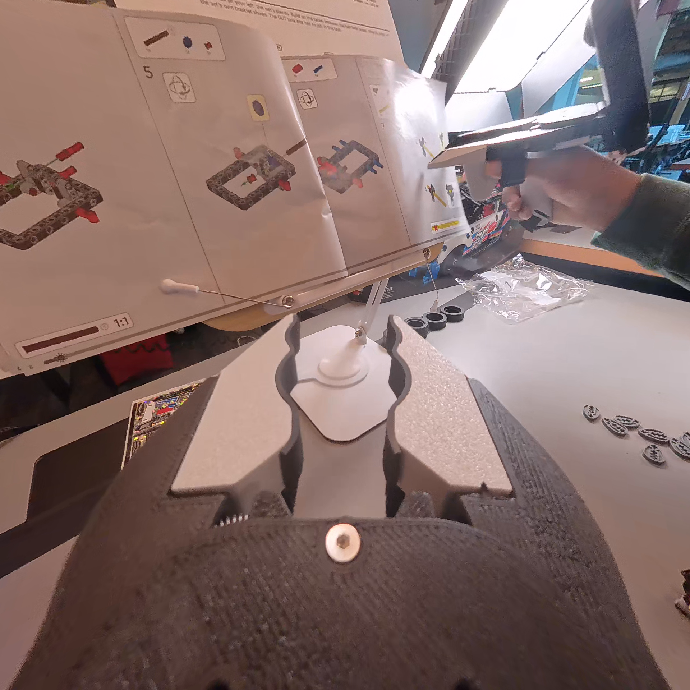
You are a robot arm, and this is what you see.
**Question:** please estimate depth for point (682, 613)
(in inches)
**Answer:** 7.6 in

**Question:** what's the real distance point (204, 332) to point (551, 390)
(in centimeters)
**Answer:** 210.5 cm

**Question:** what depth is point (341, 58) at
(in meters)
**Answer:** 0.273 m

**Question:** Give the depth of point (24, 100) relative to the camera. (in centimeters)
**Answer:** 16.4 cm

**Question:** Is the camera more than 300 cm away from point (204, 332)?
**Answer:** no

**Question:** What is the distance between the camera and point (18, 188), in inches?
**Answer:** 6.7 in

